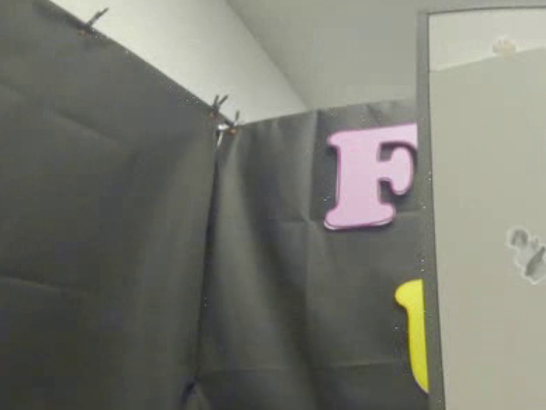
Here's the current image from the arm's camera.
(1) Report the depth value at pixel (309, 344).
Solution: approximately 101.5 cm
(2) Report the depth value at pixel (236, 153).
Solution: approximately 138.1 cm
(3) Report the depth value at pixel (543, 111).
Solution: approximately 45.9 cm
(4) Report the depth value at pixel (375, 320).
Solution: approximately 98.3 cm
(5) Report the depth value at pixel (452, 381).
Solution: approximately 40.2 cm
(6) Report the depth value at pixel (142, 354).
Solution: approximately 95.4 cm
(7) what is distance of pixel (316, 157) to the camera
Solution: approximately 127.5 cm
